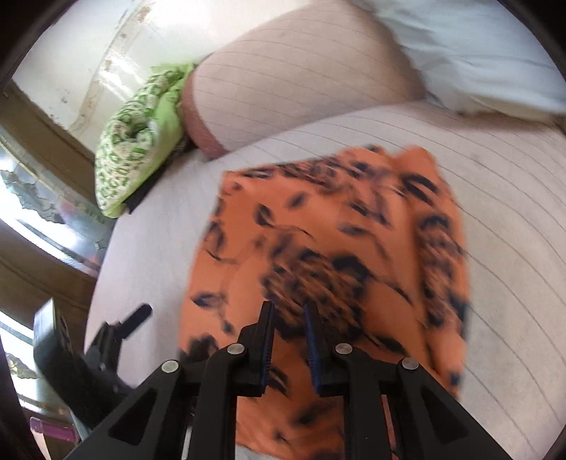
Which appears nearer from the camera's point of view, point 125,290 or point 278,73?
point 278,73

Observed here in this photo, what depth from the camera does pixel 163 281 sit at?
31.9cm

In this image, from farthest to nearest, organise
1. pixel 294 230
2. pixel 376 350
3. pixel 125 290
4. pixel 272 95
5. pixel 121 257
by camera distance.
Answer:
pixel 121 257 → pixel 125 290 → pixel 272 95 → pixel 294 230 → pixel 376 350

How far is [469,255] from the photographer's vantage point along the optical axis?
0.420 ft

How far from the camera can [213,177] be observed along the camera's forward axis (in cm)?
39.3

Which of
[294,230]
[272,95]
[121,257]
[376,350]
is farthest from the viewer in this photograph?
[121,257]

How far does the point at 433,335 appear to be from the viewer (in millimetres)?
89

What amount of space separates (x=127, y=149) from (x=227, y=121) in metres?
0.22

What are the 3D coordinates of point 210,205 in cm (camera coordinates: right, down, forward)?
(-12.9, -7.3, 34.5)

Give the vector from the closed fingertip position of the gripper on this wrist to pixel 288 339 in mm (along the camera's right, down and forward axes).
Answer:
(0, 24, 7)

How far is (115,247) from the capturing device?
1.889 feet

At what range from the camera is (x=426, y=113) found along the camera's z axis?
211 mm

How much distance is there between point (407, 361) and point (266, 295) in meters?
0.11

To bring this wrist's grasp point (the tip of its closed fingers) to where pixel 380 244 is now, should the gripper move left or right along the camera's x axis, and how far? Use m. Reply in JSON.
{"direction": "right", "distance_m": 0.054}

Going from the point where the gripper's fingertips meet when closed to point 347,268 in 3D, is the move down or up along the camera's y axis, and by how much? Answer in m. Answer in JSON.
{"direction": "up", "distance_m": 0.024}

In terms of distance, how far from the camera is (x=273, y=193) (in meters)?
0.20

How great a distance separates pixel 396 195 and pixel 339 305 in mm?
78

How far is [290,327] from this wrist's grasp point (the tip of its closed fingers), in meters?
0.02

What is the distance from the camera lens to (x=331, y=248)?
0.14 meters

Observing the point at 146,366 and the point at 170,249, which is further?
the point at 170,249

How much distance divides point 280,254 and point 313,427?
0.408 feet

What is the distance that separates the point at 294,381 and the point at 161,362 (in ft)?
0.76

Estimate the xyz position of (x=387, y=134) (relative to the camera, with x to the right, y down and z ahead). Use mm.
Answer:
(127, -145, 228)

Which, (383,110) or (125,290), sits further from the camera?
(125,290)

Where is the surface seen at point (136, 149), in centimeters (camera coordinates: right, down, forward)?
(-31.6, -20.8, 33.9)

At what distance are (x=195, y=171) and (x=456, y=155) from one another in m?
0.51

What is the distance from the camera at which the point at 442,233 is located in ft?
0.33
